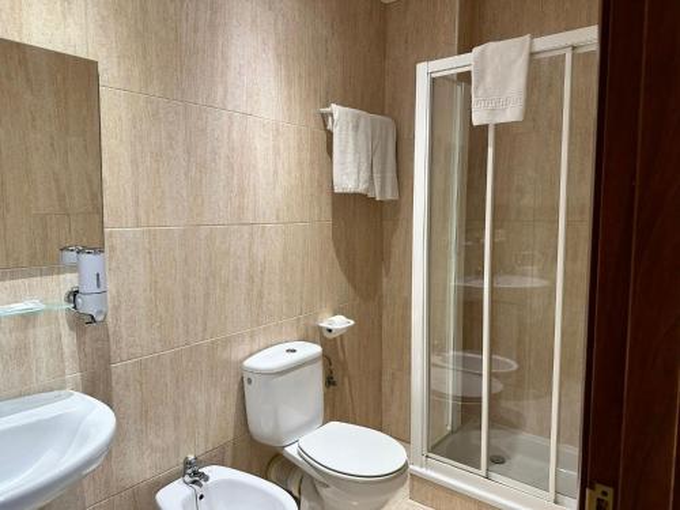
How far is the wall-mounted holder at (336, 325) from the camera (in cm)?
230.7
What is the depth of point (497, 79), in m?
2.033
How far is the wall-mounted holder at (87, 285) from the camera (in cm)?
138.1
